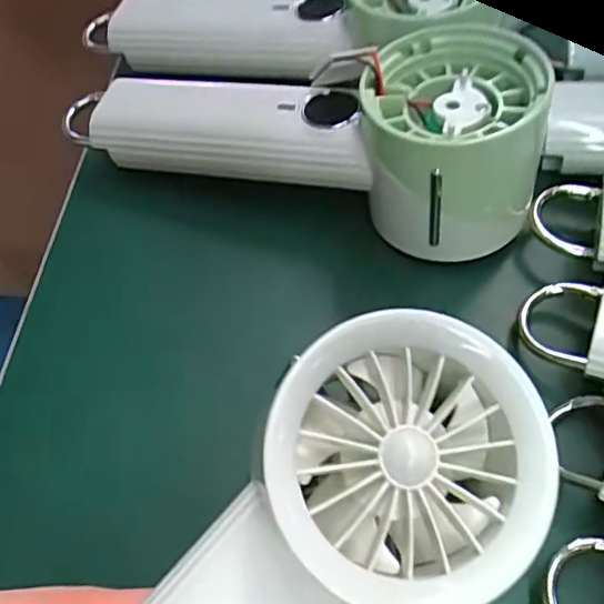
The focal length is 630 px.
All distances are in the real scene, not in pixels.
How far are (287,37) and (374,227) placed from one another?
9.2 centimetres

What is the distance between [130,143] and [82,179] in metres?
0.032

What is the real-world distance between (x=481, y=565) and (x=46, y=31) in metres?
0.450

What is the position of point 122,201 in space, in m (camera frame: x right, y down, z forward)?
(-0.079, -0.044, 0.279)

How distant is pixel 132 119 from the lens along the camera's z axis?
253 mm

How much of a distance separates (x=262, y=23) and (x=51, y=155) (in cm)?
43.0

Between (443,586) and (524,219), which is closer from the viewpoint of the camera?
(443,586)

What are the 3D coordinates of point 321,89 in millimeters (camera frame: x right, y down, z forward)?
(7, -80, 237)

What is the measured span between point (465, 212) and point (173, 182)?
12.3 centimetres

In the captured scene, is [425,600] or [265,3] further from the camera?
[265,3]

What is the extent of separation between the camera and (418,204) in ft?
0.721

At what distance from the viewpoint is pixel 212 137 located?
241 millimetres

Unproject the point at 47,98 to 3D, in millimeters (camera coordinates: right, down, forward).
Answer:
(-220, -176, 545)

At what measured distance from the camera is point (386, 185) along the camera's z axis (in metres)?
0.225

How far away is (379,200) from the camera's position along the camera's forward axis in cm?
23.5

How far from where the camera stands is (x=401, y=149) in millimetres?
203

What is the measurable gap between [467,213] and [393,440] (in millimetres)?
111

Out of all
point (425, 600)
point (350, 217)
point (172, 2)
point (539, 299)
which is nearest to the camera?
point (425, 600)

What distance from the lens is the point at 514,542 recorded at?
0.134 meters

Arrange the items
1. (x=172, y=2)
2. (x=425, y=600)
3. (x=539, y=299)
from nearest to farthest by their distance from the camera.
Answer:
1. (x=425, y=600)
2. (x=539, y=299)
3. (x=172, y=2)

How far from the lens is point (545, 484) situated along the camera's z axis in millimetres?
137

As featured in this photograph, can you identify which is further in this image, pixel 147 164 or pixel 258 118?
pixel 147 164

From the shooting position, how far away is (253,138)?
0.772 ft
